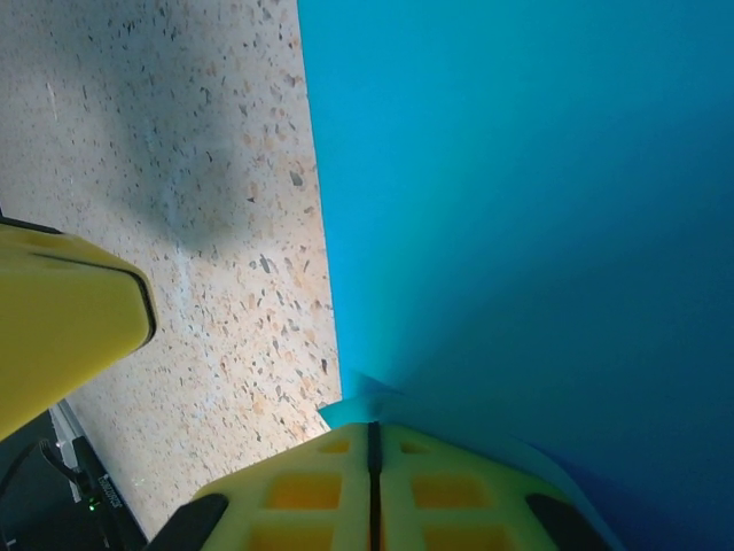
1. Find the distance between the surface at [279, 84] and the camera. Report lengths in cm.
It's 9.1 centimetres away.
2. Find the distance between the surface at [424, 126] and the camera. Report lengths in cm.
Estimated at 6.7 centimetres.
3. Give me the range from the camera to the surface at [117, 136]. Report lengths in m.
Its depth is about 0.167 metres.
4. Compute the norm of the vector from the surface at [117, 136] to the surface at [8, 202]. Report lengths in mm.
That's roughly 364 millimetres.
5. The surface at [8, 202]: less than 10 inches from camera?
nope
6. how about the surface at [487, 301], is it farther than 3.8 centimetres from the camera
yep
